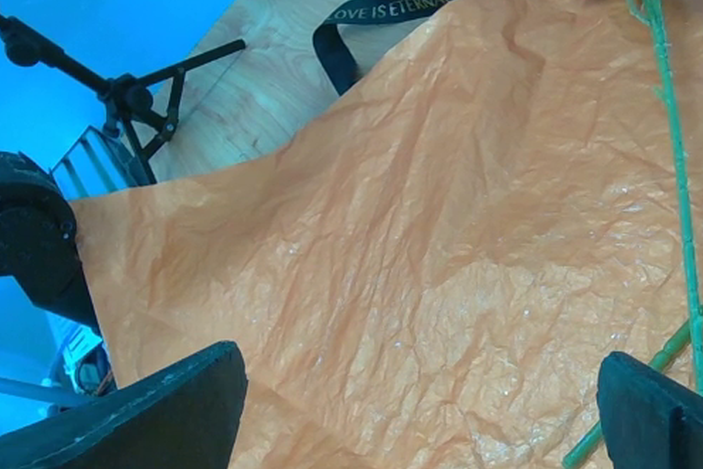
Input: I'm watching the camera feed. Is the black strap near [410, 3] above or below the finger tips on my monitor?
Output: Above
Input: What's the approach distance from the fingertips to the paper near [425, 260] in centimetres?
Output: 14.7 cm
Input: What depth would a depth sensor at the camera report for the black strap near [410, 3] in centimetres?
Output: 44.9 cm
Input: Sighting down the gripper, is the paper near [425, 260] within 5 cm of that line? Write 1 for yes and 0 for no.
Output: 0
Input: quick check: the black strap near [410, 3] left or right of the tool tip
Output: Left
